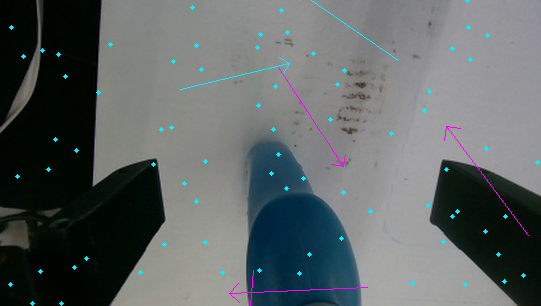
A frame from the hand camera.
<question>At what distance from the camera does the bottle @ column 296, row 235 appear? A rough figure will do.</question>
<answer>119 mm.</answer>
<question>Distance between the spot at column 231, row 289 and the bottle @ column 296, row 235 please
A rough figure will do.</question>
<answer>224 mm.</answer>
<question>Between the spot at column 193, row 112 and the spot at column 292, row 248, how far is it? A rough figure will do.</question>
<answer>181 mm.</answer>
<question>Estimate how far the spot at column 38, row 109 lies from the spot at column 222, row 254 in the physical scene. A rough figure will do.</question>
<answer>265 mm.</answer>
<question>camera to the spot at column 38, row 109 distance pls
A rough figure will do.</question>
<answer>312 mm.</answer>
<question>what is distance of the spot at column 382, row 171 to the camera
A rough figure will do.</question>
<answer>291 mm.</answer>
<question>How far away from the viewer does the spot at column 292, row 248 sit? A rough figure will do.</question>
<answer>116 mm.</answer>
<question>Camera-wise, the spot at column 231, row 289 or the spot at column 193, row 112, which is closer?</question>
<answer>The spot at column 193, row 112.</answer>
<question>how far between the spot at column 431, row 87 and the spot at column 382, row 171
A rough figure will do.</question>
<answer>97 mm.</answer>
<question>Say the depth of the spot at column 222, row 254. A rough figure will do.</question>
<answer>293 mm.</answer>
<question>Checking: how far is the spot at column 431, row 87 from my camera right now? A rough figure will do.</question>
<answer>276 mm.</answer>
